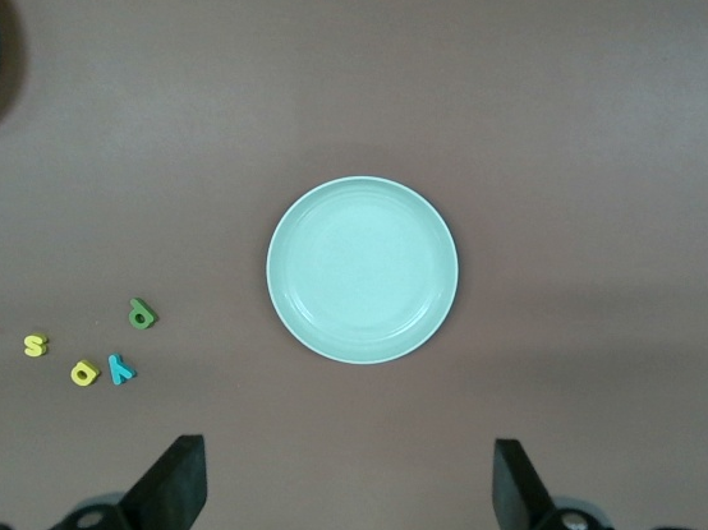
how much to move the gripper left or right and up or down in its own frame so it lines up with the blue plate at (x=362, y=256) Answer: left: 1.1 centimeters / up: 3.2 centimeters
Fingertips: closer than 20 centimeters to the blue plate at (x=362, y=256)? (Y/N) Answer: N
